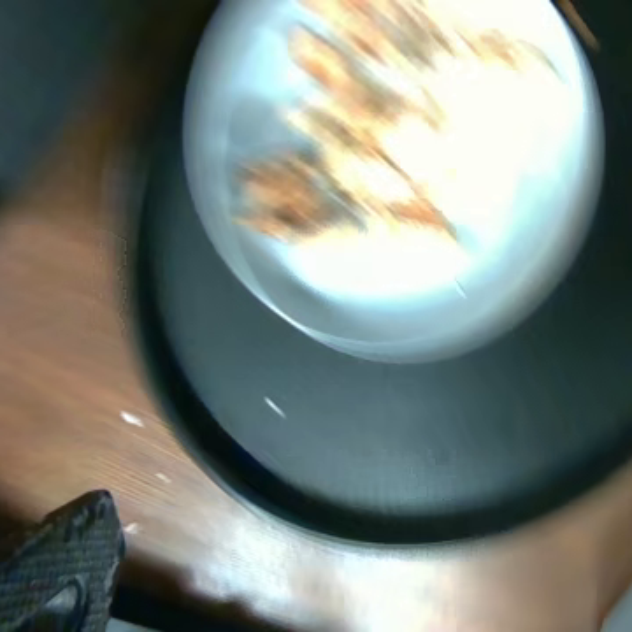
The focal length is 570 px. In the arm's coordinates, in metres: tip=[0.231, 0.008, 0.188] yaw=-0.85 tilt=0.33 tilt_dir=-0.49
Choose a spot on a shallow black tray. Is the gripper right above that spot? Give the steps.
Shallow black tray: pixel (387, 453)
Going straight down, the gripper lands at: (274, 257)
Error right in the picture ≈ 0.058 m
Error up in the picture ≈ -0.124 m
Picture right, in the arm's axes = (cos(yaw), sin(yaw)) = (cos(-0.85), sin(-0.85)) = (0.660, -0.751)
Picture up, in the arm's axes = (-sin(yaw), cos(yaw)) = (0.751, 0.660)
Move = error right * picture right + error up * picture up = 0.058 * (0.660, -0.751) + (-0.124) * (0.751, 0.660) = (-0.055, -0.125) m
Goal = tip + move = (0.231, 0.008) + (-0.055, -0.125) = (0.176, -0.117) m
Distance to move = sqrt((-0.055)^2 + (-0.125)^2) = 0.137 m
Lined up (within 0.02 m)? 0.137 >= 0.02, so no
